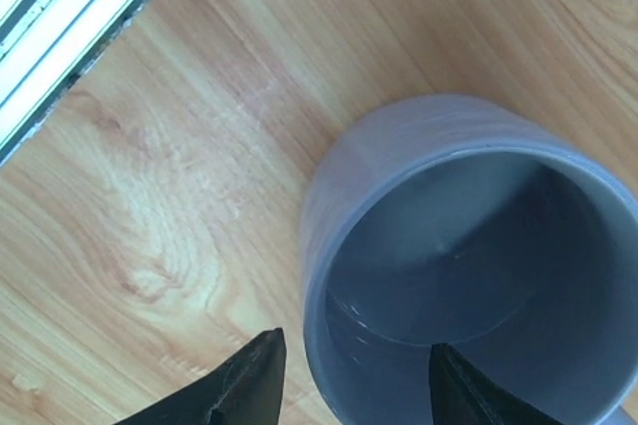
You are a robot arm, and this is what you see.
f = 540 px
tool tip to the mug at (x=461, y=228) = 8 cm
